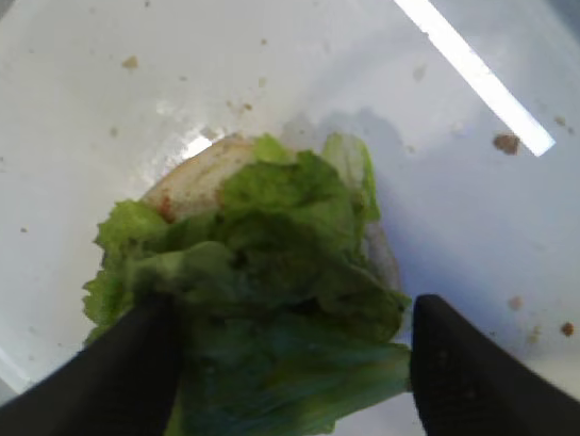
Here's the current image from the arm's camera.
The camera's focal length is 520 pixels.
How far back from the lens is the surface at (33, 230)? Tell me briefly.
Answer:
6.7 inches or so.
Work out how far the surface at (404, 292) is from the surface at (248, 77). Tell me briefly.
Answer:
Approximately 3.2 inches.
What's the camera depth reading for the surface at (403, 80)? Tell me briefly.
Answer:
5.7 inches or so.
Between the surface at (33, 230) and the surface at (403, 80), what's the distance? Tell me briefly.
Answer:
Around 4.9 inches, point to point.
